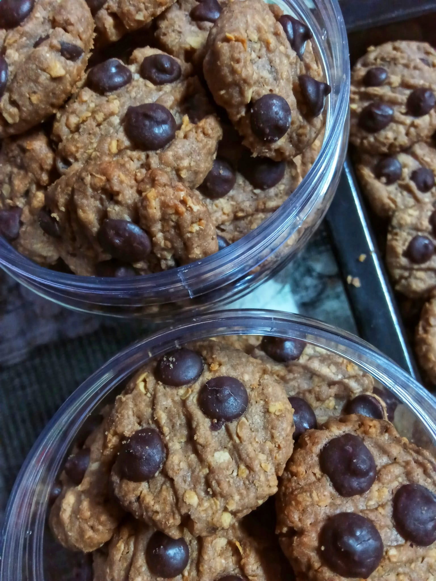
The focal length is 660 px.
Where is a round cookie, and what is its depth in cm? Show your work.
Position in the image: (199, 438)
Edge pixels: (142, 518), (255, 359)
Size in the image = sqrt((255 - 142)^2 + (518 - 359)^2) = 195 px
Actual size: about 4.2 cm
Distance = focal length * actual size / size in the image = 660 * 4.2 / 195 = 14.2 cm
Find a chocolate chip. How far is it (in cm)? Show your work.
Position in the image: (350, 545)
Edge pixels: (329, 517), (371, 572)
Size in the image = sqrt((371 - 329)^2 + (572 - 517)^2) = 69 px
Actual size: about 1.5 cm
Distance = focal length * actual size / size in the image = 660 * 1.5 / 69 = 14.3 cm
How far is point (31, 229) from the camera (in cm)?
15.7
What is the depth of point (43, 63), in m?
0.145
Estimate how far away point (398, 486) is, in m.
0.146
